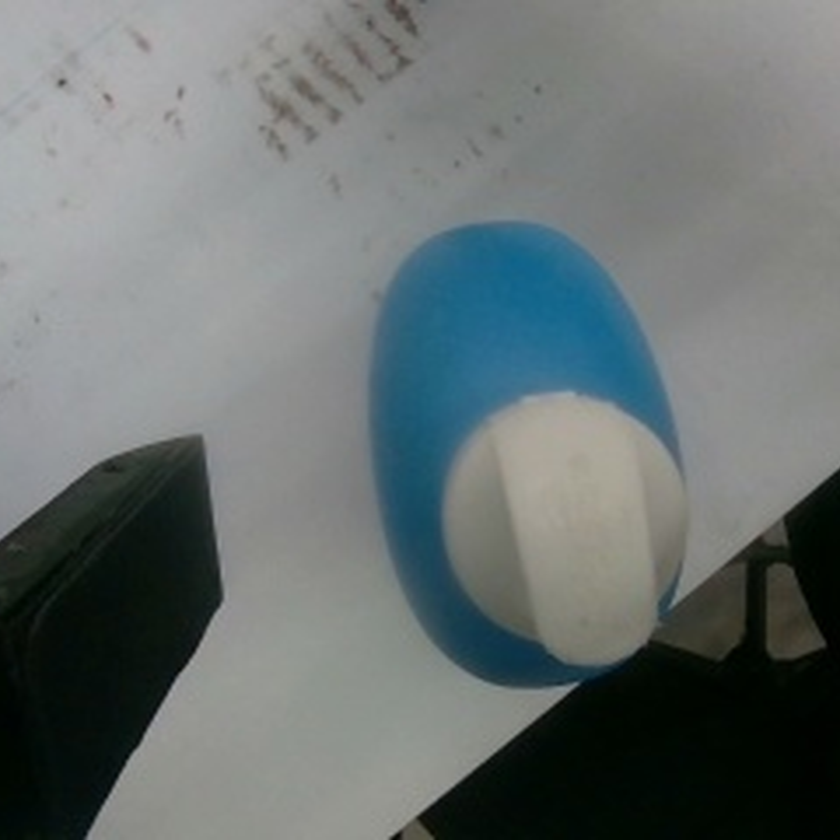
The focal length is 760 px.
The estimated width of the white cap is 3cm.
The blue bottle at pixel (523,428) and the white cap at pixel (565,498) are 1cm apart.
